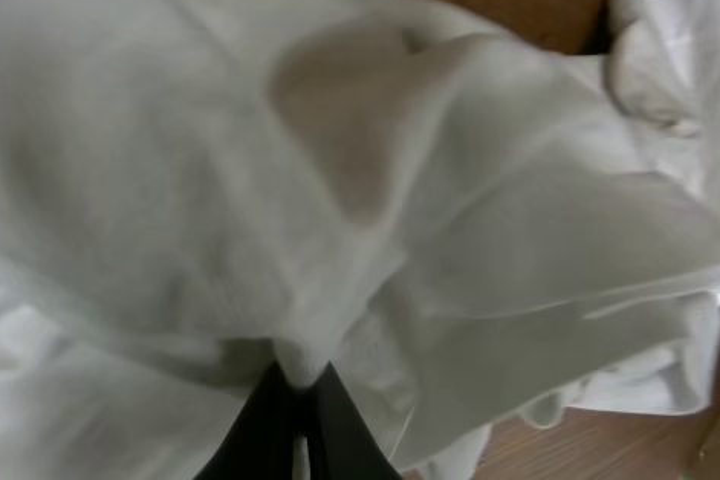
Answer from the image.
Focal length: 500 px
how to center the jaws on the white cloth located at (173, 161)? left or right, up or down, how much Roughly 25 mm left and 37 mm up.
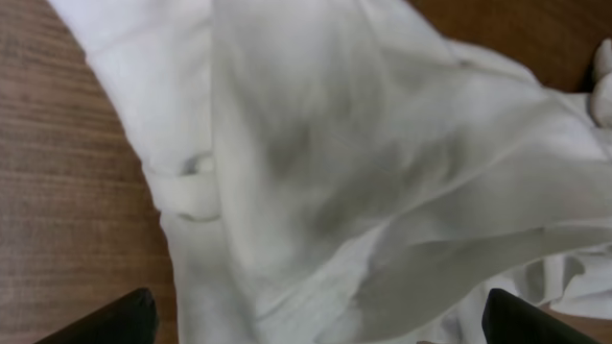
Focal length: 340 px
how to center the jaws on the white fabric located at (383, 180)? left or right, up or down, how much Roughly 23 mm right and 18 mm up.
